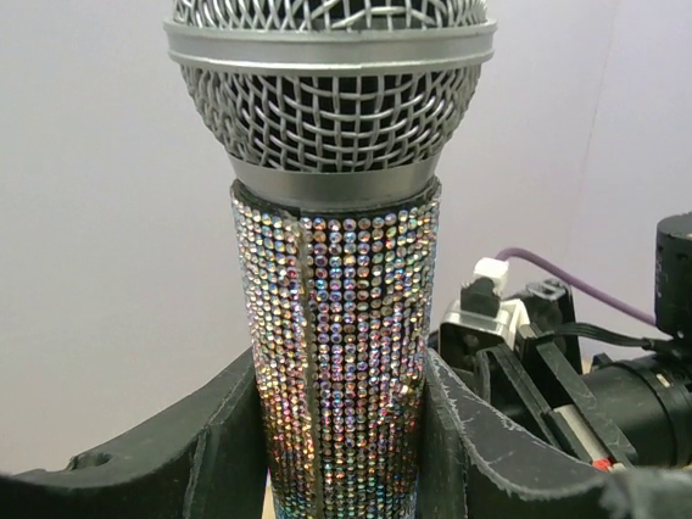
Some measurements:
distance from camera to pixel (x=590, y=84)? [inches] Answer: approximately 27.8 inches
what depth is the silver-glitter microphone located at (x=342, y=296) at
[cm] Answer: approximately 9.1 centimeters
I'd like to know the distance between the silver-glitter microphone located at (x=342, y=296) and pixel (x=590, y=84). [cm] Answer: approximately 74.3 centimeters
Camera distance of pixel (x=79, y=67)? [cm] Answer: approximately 38.9 centimeters
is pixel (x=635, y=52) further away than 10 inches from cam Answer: yep
